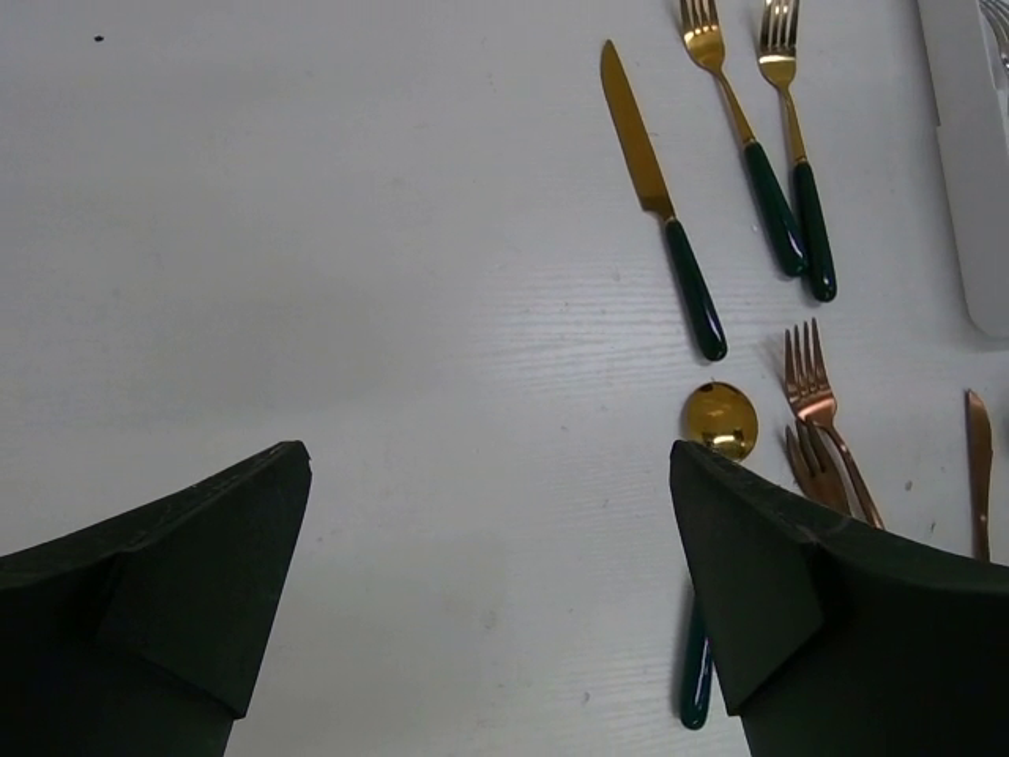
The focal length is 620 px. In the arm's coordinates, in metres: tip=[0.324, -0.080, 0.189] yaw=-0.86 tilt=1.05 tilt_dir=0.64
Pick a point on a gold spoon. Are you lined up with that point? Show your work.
Gold spoon: at (719, 413)
Going straight down, the gripper lands at: (460, 471)
Offset right in the picture ≈ 0.142 m
Offset up in the picture ≈ 0.030 m
Picture right, in the arm's axes = (cos(yaw), sin(yaw)) = (cos(-0.86), sin(-0.86)) = (0.652, -0.758)
Picture up, in the arm's axes = (-sin(yaw), cos(yaw)) = (0.758, 0.652)
Move = offset right × picture right + offset up × picture up = 0.142 × (0.652, -0.758) + 0.030 × (0.758, 0.652) = (0.115, -0.088) m
New position = tip + move = (0.324, -0.080) + (0.115, -0.088) = (0.439, -0.168) m
Distance to move = √(0.115² + (-0.088)²) = 0.145 m
Lined up (within 0.02 m)? 0.145 ≥ 0.02, so no
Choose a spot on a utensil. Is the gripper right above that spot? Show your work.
Utensil: at (647, 174)
Going straight down, the gripper lands at: (460, 471)
Offset right in the picture ≈ 0.106 m
Offset up in the picture ≈ 0.167 m
Picture right, in the arm's axes = (cos(yaw), sin(yaw)) = (cos(-0.86), sin(-0.86)) = (0.652, -0.758)
Picture up, in the arm's axes = (-sin(yaw), cos(yaw)) = (0.758, 0.652)
Move = offset right × picture right + offset up × picture up = 0.106 × (0.652, -0.758) + 0.167 × (0.758, 0.652) = (0.196, 0.029) m
New position = tip + move = (0.324, -0.080) + (0.196, 0.029) = (0.520, -0.051) m
Distance to move = √(0.196² + 0.029²) = 0.198 m
Lined up (within 0.02 m)? 0.198 ≥ 0.02, so no
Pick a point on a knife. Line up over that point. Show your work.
Knife: at (979, 425)
Going straight down, the gripper lands at: (460, 471)
Offset right in the picture ≈ 0.307 m
Offset up in the picture ≈ 0.026 m
Picture right, in the arm's axes = (cos(yaw), sin(yaw)) = (cos(-0.86), sin(-0.86)) = (0.652, -0.758)
Picture up, in the arm's axes = (-sin(yaw), cos(yaw)) = (0.758, 0.652)
Move = offset right × picture right + offset up × picture up = 0.307 × (0.652, -0.758) + 0.026 × (0.758, 0.652) = (0.220, -0.216) m
New position = tip + move = (0.324, -0.080) + (0.220, -0.216) = (0.544, -0.296) m
Distance to move = √(0.220² + (-0.216)²) = 0.308 m
Lined up already (within 0.02 m)? 0.308 ≥ 0.02, so no
